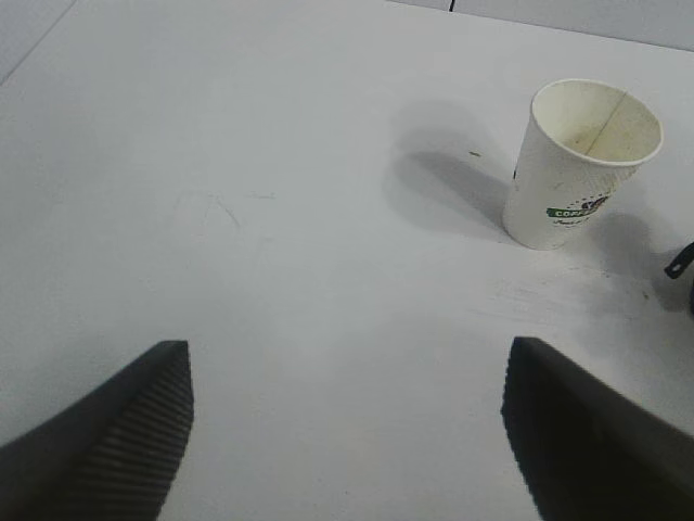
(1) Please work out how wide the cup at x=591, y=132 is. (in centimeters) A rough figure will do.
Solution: ~8 cm
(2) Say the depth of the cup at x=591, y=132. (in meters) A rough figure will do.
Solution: ~0.43 m
